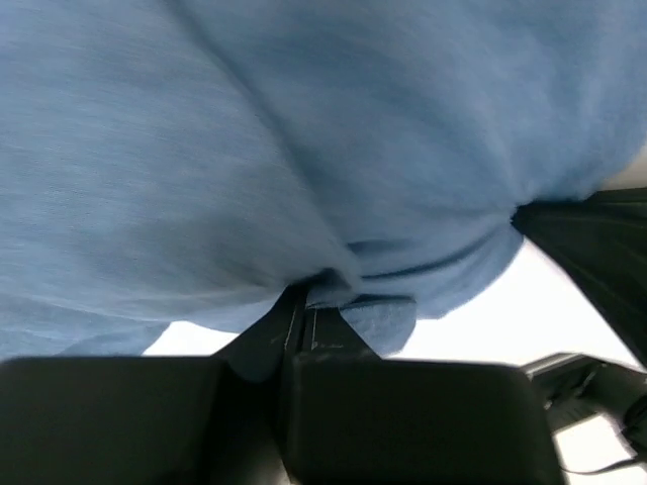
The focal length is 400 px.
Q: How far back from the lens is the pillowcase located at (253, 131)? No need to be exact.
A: About 5 in.
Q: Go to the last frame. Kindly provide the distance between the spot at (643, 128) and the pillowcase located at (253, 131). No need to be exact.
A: About 6 in.
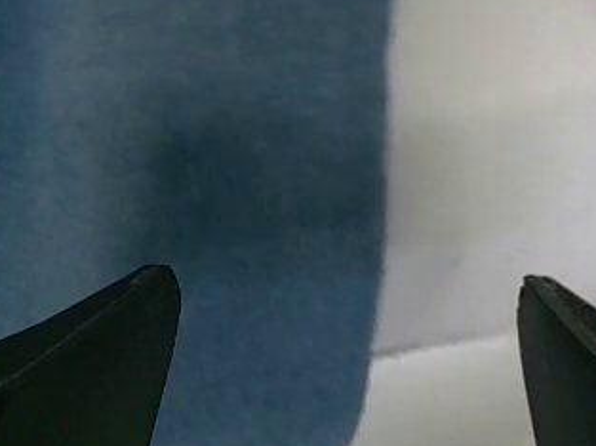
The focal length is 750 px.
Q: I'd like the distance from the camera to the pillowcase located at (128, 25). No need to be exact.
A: About 7 in.
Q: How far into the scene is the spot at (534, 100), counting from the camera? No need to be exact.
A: About 7 in.
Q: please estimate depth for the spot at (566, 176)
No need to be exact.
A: About 8 in.
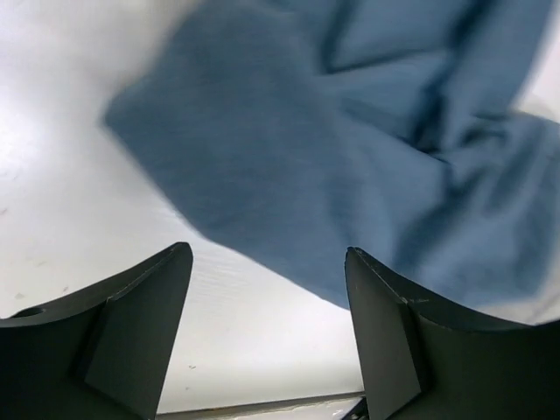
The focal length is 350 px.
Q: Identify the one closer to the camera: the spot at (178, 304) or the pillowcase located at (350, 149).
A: The spot at (178, 304).
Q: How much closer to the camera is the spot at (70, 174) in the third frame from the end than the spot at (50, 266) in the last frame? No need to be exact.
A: 4 in.
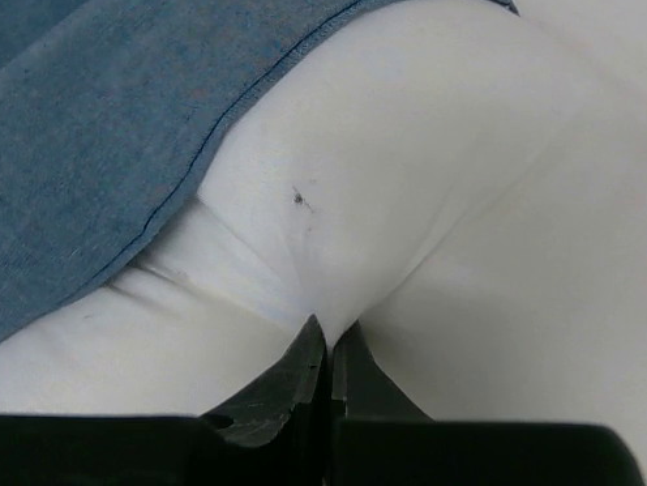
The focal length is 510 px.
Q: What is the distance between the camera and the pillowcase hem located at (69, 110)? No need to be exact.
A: About 8 in.
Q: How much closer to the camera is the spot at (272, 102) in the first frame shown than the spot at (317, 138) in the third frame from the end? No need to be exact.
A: 3 in.
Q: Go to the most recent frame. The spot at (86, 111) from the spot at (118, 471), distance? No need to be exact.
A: About 8 in.
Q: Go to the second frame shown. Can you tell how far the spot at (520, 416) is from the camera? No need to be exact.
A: About 16 in.
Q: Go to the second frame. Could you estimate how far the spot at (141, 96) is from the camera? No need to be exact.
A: About 7 in.
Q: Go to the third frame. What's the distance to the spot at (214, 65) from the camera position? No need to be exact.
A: About 7 in.
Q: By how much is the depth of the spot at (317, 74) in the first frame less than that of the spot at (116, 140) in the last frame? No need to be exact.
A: 3 in.
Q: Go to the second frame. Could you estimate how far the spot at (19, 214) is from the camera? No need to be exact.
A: About 9 in.
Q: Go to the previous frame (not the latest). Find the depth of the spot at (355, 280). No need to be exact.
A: About 5 in.
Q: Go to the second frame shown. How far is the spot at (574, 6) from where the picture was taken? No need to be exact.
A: About 7 in.
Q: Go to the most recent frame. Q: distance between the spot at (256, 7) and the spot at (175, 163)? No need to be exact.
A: About 3 in.
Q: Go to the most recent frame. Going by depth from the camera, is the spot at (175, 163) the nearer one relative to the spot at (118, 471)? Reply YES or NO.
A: NO.
